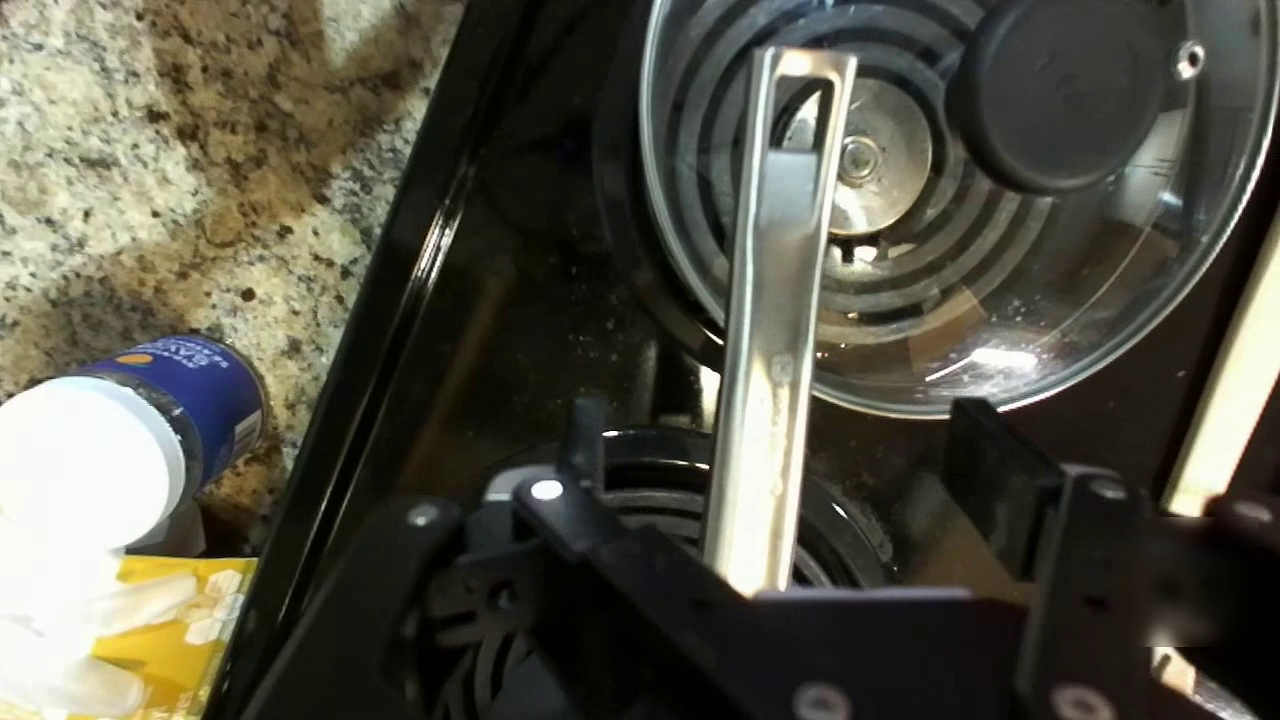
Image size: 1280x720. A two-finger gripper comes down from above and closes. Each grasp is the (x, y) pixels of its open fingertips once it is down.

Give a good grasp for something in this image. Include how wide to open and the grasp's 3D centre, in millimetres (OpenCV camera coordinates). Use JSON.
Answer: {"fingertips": [[672, 309], [836, 321]], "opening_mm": 45, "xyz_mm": [30, -12, 199]}

